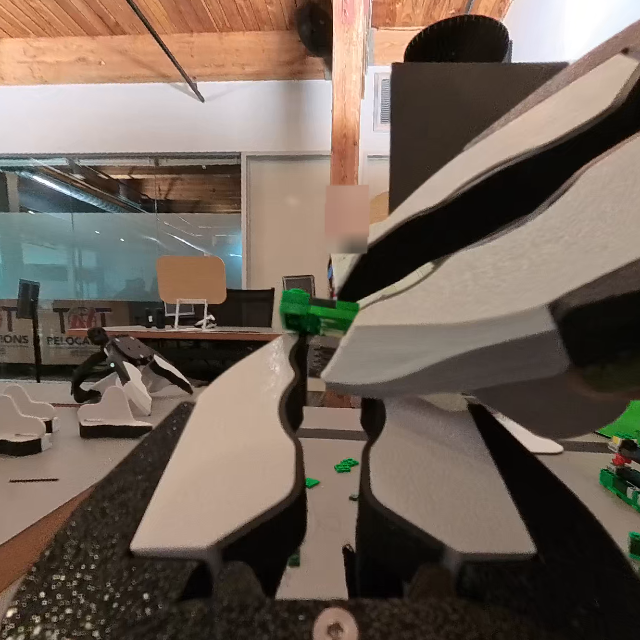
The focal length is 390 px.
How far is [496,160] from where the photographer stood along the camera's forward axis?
4.01 inches

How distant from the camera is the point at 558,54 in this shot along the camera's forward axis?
262.7 cm

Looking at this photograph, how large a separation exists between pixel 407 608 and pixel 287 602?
0.053 ft

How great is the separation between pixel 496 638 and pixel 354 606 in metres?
0.02

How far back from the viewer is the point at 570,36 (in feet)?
8.34

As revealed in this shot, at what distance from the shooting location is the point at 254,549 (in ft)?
0.21

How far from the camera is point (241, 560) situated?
0.06 m

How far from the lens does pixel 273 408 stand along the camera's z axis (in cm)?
9.1

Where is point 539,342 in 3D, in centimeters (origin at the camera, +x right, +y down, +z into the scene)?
(3.5, 0.4, 6.1)

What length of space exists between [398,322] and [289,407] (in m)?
0.04

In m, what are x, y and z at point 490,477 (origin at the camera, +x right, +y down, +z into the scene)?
(0.034, 0.031, 0.072)

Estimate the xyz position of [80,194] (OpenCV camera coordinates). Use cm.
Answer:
(-251.7, -128.6, 437.8)

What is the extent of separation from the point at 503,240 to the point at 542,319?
0.069ft

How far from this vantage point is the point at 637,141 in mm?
69

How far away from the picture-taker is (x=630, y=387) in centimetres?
6.8

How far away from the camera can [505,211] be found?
0.10m

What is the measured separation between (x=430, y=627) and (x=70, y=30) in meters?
5.38
